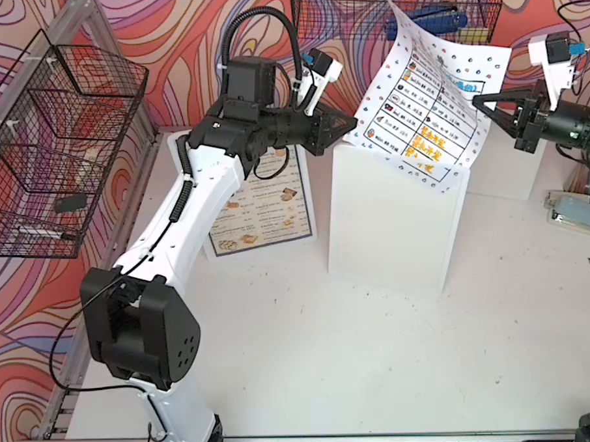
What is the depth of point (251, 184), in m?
0.90
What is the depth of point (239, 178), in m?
0.59
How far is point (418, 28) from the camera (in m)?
0.64
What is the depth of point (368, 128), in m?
0.78
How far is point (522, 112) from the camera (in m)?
0.63
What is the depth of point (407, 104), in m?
0.78
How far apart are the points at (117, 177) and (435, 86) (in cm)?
78.7
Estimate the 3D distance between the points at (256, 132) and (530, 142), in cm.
35.6
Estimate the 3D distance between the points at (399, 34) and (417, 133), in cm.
15.9
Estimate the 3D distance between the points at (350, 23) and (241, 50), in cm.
26.0
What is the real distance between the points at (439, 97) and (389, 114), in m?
0.08
